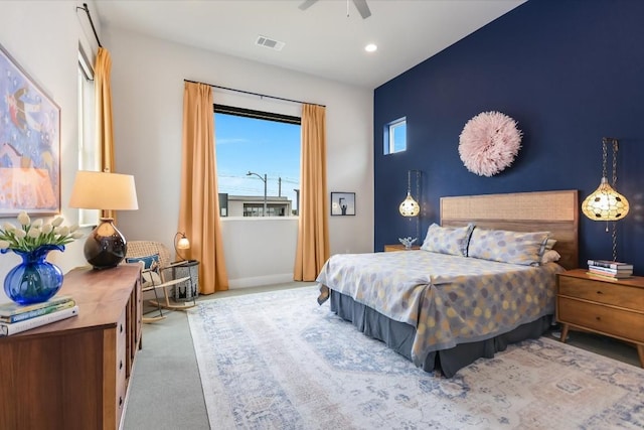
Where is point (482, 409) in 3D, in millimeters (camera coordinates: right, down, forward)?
(947, 1145, 1792)

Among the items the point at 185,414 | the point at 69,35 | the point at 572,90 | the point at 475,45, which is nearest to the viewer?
the point at 185,414

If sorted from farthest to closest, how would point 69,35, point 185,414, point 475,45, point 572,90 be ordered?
1. point 475,45
2. point 572,90
3. point 69,35
4. point 185,414

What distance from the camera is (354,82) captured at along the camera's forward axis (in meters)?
5.47

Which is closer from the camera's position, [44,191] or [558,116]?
[44,191]

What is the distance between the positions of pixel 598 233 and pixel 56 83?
4.68 metres

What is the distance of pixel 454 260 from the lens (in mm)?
3236

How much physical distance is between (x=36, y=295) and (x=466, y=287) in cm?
252

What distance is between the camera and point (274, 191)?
5.09 meters

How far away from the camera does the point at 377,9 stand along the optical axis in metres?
3.45

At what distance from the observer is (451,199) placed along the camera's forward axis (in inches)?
168

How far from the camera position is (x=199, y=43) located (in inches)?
165

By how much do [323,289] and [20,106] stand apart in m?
2.87

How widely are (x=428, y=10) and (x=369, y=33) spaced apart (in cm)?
75

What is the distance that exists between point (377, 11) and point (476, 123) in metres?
1.79

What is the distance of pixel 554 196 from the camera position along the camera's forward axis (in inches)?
124

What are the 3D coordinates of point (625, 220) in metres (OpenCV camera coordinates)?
(2.72, 0.05, 2.72)

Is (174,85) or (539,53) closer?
(539,53)

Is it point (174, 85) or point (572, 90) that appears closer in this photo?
point (572, 90)

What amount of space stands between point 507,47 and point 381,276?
318cm

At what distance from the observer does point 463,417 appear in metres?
1.72

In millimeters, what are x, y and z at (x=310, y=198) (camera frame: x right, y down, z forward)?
(-193, -268, 5062)

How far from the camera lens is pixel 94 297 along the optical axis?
4.97 feet
